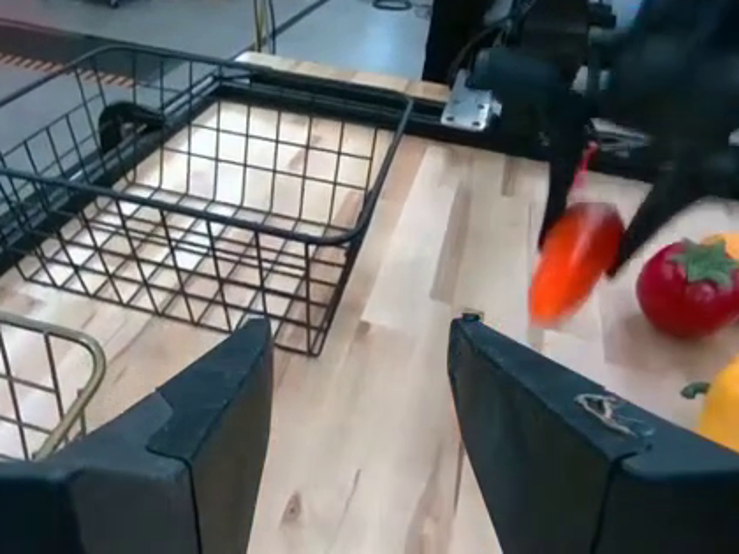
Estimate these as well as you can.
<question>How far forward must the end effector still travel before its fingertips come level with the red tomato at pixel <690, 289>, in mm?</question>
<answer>Approx. 269 millimetres.</answer>
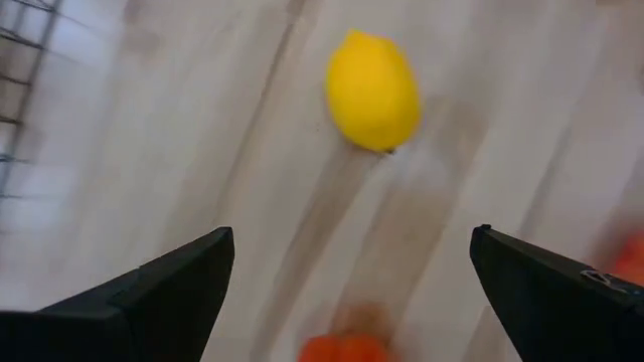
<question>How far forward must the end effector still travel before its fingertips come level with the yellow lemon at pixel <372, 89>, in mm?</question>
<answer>Approx. 78 millimetres.</answer>
